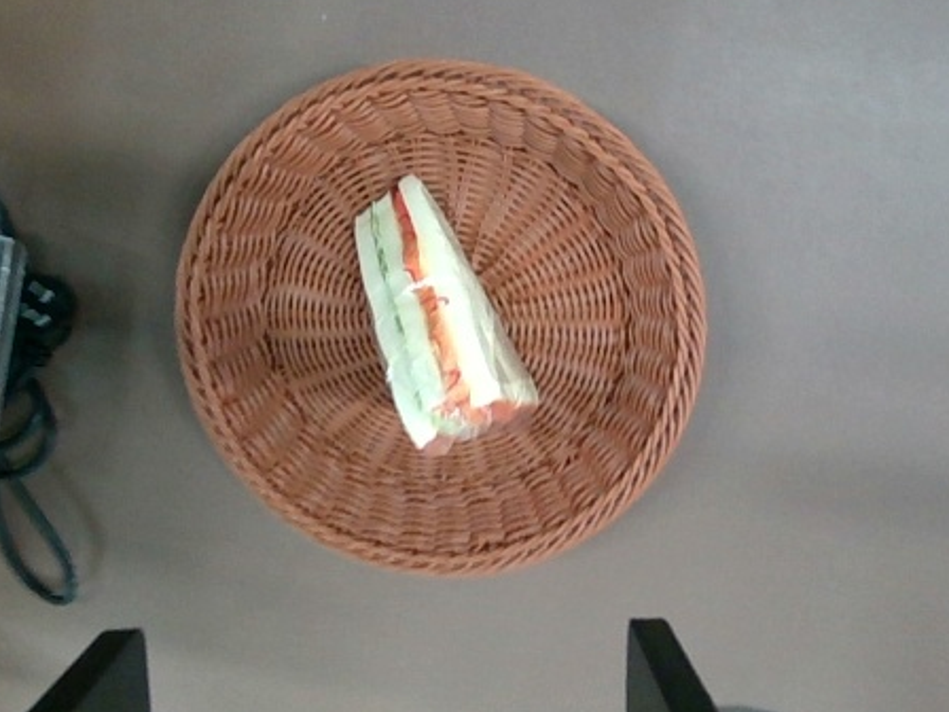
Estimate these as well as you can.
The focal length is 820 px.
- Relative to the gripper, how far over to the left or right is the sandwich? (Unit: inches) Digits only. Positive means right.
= -0.7
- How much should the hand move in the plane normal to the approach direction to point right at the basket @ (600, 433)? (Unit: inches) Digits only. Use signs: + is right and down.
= +2.9, +2.0
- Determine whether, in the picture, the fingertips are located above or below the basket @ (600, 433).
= below
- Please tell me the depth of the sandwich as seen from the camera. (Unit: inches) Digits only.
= 15.8
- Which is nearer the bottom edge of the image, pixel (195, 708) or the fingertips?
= pixel (195, 708)
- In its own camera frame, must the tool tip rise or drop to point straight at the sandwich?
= up
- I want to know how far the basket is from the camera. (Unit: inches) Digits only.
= 19.7
